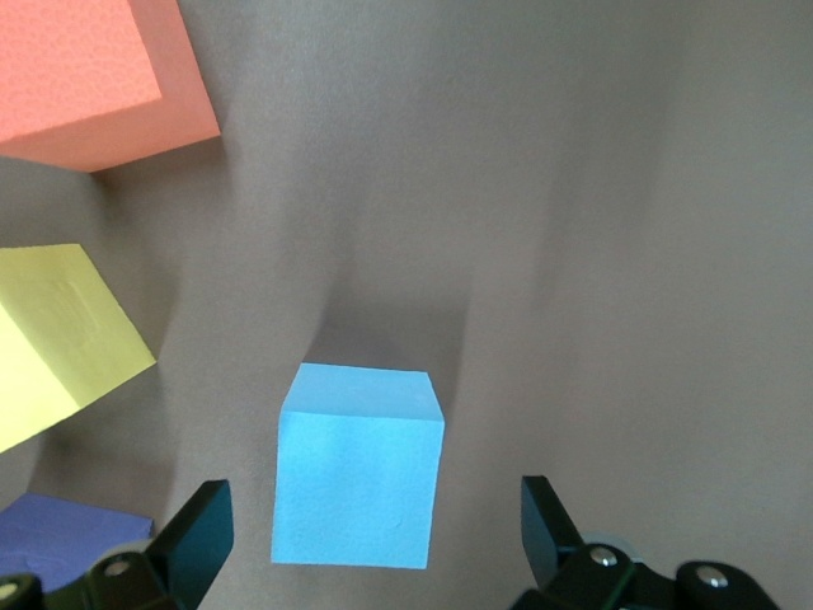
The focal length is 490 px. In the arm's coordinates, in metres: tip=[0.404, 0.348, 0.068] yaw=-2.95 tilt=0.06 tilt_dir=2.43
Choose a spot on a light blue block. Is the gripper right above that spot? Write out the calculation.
Light blue block: pixel (358, 464)
Spot straight below the gripper: (377, 480)
Error right in the image ≈ -0.007 m
Error up in the image ≈ 0.006 m
Image right, in the arm's axes = (cos(yaw), sin(yaw)) = (cos(-2.95), sin(-2.95)) = (-0.982, -0.190)
Image up, in the arm's axes = (-sin(yaw), cos(yaw)) = (0.190, -0.982)
Move = error right * image right + error up * image up = -0.007 * (-0.982, -0.190) + 0.006 * (0.190, -0.982) = (0.008, -0.005) m
Goal = tip + move = (0.404, 0.348) + (0.008, -0.005) = (0.412, 0.343) m
Distance to move = sqrt(0.008^2 + (-0.005)^2) = 0.009 m
Lined up (within 0.02 m)? 0.009 < 0.02, so yes
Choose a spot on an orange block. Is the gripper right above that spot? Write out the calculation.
Orange block: pixel (95, 76)
Spot straight below the gripper: (377, 480)
Error right in the image ≈ -0.083 m
Error up in the image ≈ 0.130 m
Image right, in the arm's axes = (cos(yaw), sin(yaw)) = (cos(-2.95), sin(-2.95)) = (-0.982, -0.190)
Image up, in the arm's axes = (-sin(yaw), cos(yaw)) = (0.190, -0.982)
Move = error right * image right + error up * image up = -0.083 * (-0.982, -0.190) + 0.130 * (0.190, -0.982) = (0.106, -0.112) m
Goal = tip + move = (0.404, 0.348) + (0.106, -0.112) = (0.510, 0.236) m
Distance to move = sqrt(0.106^2 + (-0.112)^2) = 0.154 m
Lined up (within 0.02 m)? 0.154 >= 0.02, so no
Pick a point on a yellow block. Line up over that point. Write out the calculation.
Yellow block: pixel (57, 337)
Spot straight below the gripper: (377, 480)
Error right in the image ≈ -0.114 m
Error up in the image ≈ 0.048 m
Image right, in the arm's axes = (cos(yaw), sin(yaw)) = (cos(-2.95), sin(-2.95)) = (-0.982, -0.190)
Image up, in the arm's axes = (-sin(yaw), cos(yaw)) = (0.190, -0.982)
Move = error right * image right + error up * image up = -0.114 * (-0.982, -0.190) + 0.048 * (0.190, -0.982) = (0.121, -0.025) m
Goal = tip + move = (0.404, 0.348) + (0.121, -0.025) = (0.525, 0.323) m
Distance to move = sqrt(0.121^2 + (-0.025)^2) = 0.124 m
Already lined up (within 0.02 m)? 0.124 >= 0.02, so no
